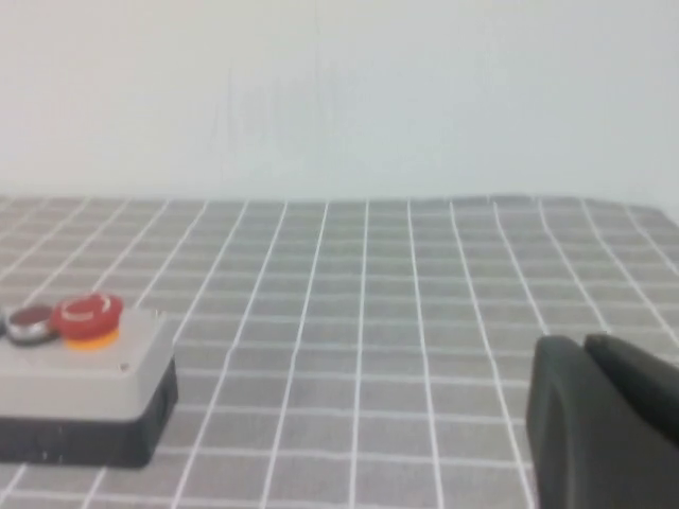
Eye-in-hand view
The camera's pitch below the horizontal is 25 degrees.
